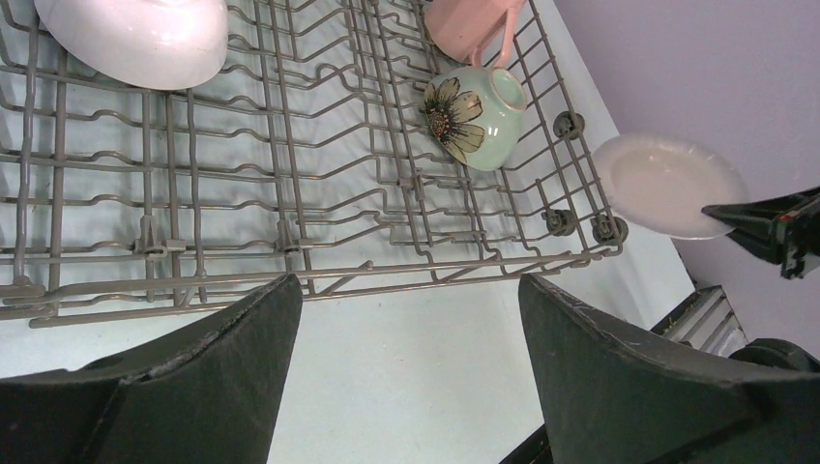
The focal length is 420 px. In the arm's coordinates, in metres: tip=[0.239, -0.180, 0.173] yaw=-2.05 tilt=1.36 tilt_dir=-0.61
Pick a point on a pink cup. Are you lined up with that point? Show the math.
Pink cup: pixel (465, 23)
Spot straight below the gripper: (274, 350)
Gap right in the picture ≈ 0.141 m
Gap up in the picture ≈ 0.351 m
Picture right, in the arm's axes = (cos(yaw), sin(yaw)) = (cos(-2.05), sin(-2.05)) = (-0.461, -0.887)
Picture up, in the arm's axes = (-sin(yaw), cos(yaw)) = (0.887, -0.461)
Move = gap right * picture right + gap up * picture up = 0.141 * (-0.461, -0.887) + 0.351 * (0.887, -0.461) = (0.246, -0.287) m
New position = tip + move = (0.239, -0.180) + (0.246, -0.287) = (0.485, -0.467) m
Distance to move = sqrt(0.246^2 + (-0.287)^2) = 0.378 m
Lined up (within 0.02 m)? 0.378 >= 0.02, so no
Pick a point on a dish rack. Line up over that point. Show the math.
Dish rack: pixel (189, 192)
Spot straight below the gripper: (274, 350)
Gap right in the picture ≈ -0.072 m
Gap up in the picture ≈ 0.095 m
Picture right, in the arm's axes = (cos(yaw), sin(yaw)) = (cos(-2.05), sin(-2.05)) = (-0.461, -0.887)
Picture up, in the arm's axes = (-sin(yaw), cos(yaw)) = (0.887, -0.461)
Move = gap right * picture right + gap up * picture up = -0.072 * (-0.461, -0.887) + 0.095 * (0.887, -0.461) = (0.117, 0.020) m
New position = tip + move = (0.239, -0.180) + (0.117, 0.020) = (0.356, -0.160) m
Distance to move = sqrt(0.117^2 + 0.020^2) = 0.119 m
Lined up before moving (within 0.02 m)? 0.119 >= 0.02, so no
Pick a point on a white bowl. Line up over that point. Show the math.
White bowl: pixel (152, 43)
Spot straight below the gripper: (274, 350)
Gap right in the picture ≈ -0.113 m
Gap up in the picture ≈ 0.168 m
Picture right, in the arm's axes = (cos(yaw), sin(yaw)) = (cos(-2.05), sin(-2.05)) = (-0.461, -0.887)
Picture up, in the arm's axes = (-sin(yaw), cos(yaw)) = (0.887, -0.461)
Move = gap right * picture right + gap up * picture up = -0.113 * (-0.461, -0.887) + 0.168 * (0.887, -0.461) = (0.201, 0.023) m
New position = tip + move = (0.239, -0.180) + (0.201, 0.023) = (0.440, -0.157) m
Distance to move = sqrt(0.201^2 + 0.023^2) = 0.202 m
Lined up before moving (within 0.02 m)? 0.202 >= 0.02, so no
